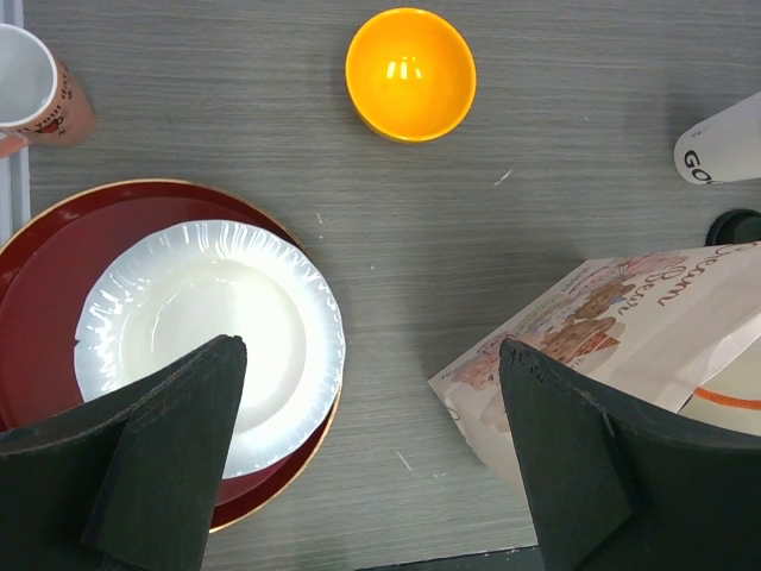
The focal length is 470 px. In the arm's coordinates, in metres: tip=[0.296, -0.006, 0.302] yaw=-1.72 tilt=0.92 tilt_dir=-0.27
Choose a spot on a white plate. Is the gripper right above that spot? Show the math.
White plate: at (194, 282)
Spot straight below the gripper: (326, 318)
Offset right in the image ≈ -0.111 m
Offset up in the image ≈ 0.030 m
Image right, in the arm's axes = (cos(yaw), sin(yaw)) = (cos(-1.72), sin(-1.72)) = (-0.149, -0.989)
Image up, in the arm's axes = (-sin(yaw), cos(yaw)) = (0.989, -0.149)
Move = offset right × image right + offset up × image up = -0.111 × (-0.149, -0.989) + 0.030 × (0.989, -0.149) = (0.046, 0.105) m
Target = tip + move = (0.296, -0.006) + (0.046, 0.105) = (0.342, 0.099) m
Distance to move = √(0.046² + 0.105²) = 0.115 m
Lined up (within 0.02 m)? 0.115 ≥ 0.02, so no
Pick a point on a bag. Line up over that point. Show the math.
Bag: at (651, 324)
Spot straight below the gripper: (326, 318)
Offset right in the image ≈ 0.173 m
Offset up in the image ≈ 0.002 m
Image right, in the arm's axes = (cos(yaw), sin(yaw)) = (cos(-1.72), sin(-1.72)) = (-0.149, -0.989)
Image up, in the arm's axes = (-sin(yaw), cos(yaw)) = (0.989, -0.149)
Move = offset right × image right + offset up × image up = 0.173 × (-0.149, -0.989) + 0.002 × (0.989, -0.149) = (-0.024, -0.171) m
Target = tip + move = (0.296, -0.006) + (-0.024, -0.171) = (0.272, -0.177) m
Distance to move = √((-0.024)² + (-0.171)²) = 0.173 m
Lined up before moving (within 0.02 m)? 0.173 ≥ 0.02, so no
